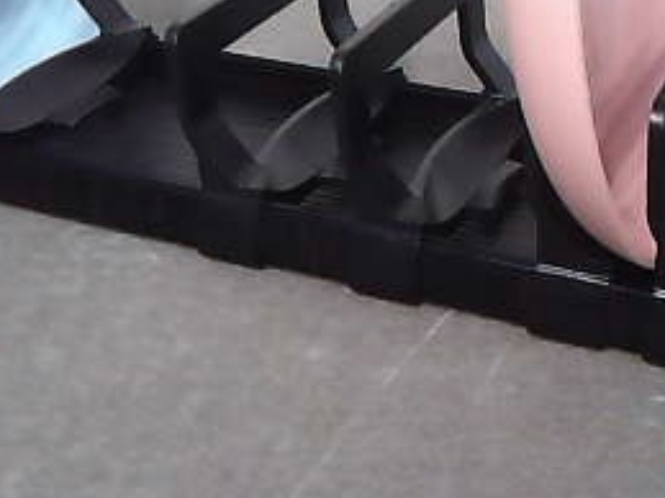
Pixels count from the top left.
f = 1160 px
Along the viewing direction, how far away is the dish rack near <376, 193>? I need it in m.
=> roughly 0.361 m
What distance is the surface at <240, 468> from the camera at? I need it in m.
=> roughly 0.308 m
How far is the surface at <8, 463> from me, looking through this camera? I need it in m.
=> roughly 0.318 m
Checking: how far is the surface at <596, 496> from my camera right now? I need it in m.
=> roughly 0.286 m
Going by depth from the camera, is the surface at <496, 170> the nearer one relative to the surface at <617, 124>? Yes or no?
=> no
